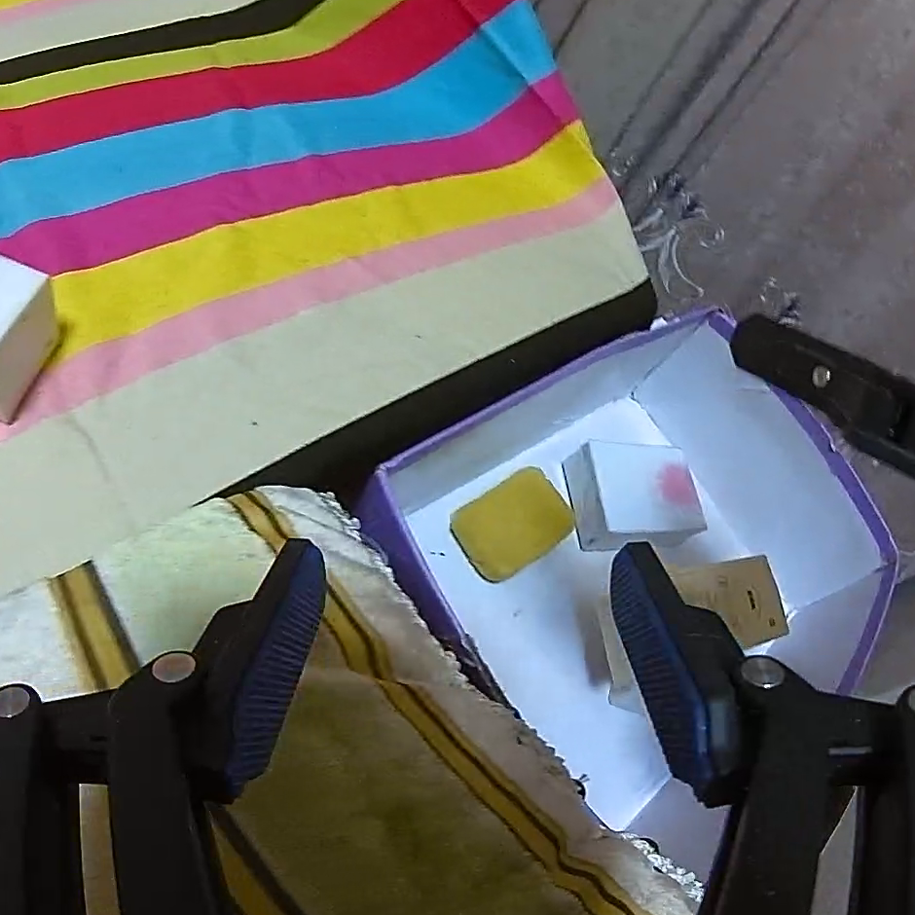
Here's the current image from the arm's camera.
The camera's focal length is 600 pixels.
1. narrower than 3.4 centimetres, the sponge at pixel column 521, row 518?
no
2. Depth estimate for the striped cloth at pixel column 267, row 104, please. In cm, please.
35.0
3. what depth is the sponge at pixel column 521, row 518 at
In cm, please.
33.9
